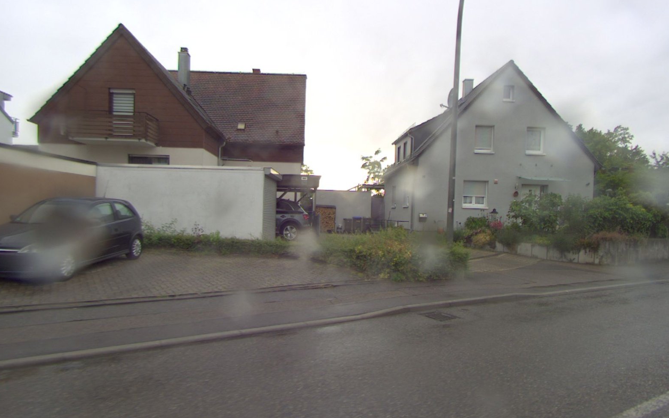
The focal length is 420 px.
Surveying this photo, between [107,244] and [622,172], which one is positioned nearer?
[107,244]

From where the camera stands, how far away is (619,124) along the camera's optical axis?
4389 centimetres

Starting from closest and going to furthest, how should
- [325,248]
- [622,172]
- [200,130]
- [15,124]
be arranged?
1. [325,248]
2. [200,130]
3. [15,124]
4. [622,172]

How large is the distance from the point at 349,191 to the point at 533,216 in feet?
41.3

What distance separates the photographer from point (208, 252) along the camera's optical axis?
37.4 feet

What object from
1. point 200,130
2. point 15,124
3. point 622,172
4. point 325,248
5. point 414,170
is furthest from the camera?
point 622,172

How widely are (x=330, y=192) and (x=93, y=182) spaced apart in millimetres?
16580

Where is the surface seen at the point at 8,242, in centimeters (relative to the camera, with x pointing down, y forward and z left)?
(55, 678, 551)

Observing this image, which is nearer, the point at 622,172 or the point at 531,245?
the point at 531,245

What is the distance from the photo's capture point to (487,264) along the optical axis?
13.2 metres

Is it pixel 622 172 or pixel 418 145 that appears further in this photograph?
pixel 622 172

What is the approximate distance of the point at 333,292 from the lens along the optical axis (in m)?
7.54

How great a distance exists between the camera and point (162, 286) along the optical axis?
7132 millimetres

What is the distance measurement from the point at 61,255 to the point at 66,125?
38.1 ft

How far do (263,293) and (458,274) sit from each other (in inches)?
205

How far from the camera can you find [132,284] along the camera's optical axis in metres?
7.17

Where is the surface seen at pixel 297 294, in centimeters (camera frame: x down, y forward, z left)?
(140, 713, 65)

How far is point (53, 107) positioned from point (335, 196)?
16.0 m

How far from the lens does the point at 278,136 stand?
2307 cm

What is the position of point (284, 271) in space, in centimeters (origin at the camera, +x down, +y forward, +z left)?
(130, 905, 110)

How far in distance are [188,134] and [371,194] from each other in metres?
17.0

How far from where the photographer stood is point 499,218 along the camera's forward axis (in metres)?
21.4

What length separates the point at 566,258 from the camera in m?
15.9
